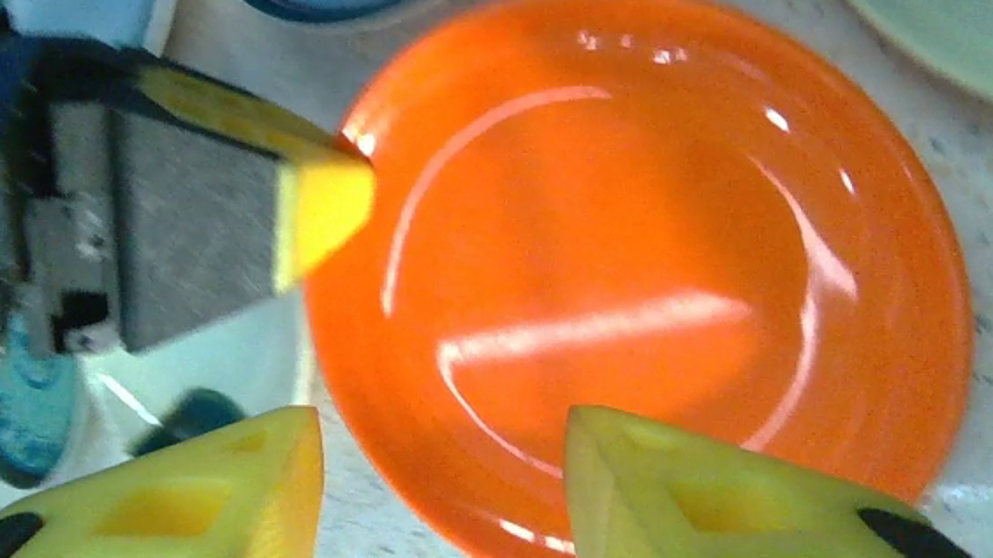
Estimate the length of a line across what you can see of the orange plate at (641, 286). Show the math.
Actual size ≈ 14.6 cm
Edges: (319, 365), (932, 183)
Size in the image = sqrt((932 - 319)^2 + (365 - 183)^2) = 639 px
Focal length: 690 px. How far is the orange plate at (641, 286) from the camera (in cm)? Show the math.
Distance = focal length * actual size / size in the image = 690 * 14.6 / 639 = 15.8 cm
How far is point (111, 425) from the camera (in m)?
0.32
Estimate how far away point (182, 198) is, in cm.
14.5
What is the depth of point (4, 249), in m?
0.12
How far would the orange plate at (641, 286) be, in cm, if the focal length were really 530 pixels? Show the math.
Distance = focal length * actual size / size in the image = 530 * 14.6 / 639 = 12.1 cm
